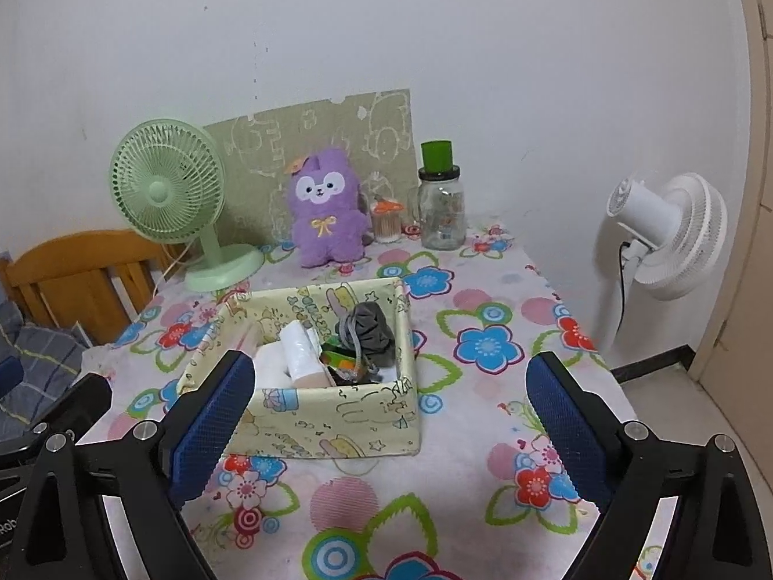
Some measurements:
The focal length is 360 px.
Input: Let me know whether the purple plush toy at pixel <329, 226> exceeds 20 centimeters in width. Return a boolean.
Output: false
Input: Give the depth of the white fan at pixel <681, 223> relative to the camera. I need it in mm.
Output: 545 millimeters
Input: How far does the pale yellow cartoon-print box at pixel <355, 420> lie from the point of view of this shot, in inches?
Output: 9.8 inches
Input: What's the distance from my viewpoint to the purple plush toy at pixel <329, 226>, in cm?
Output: 60.9 centimeters
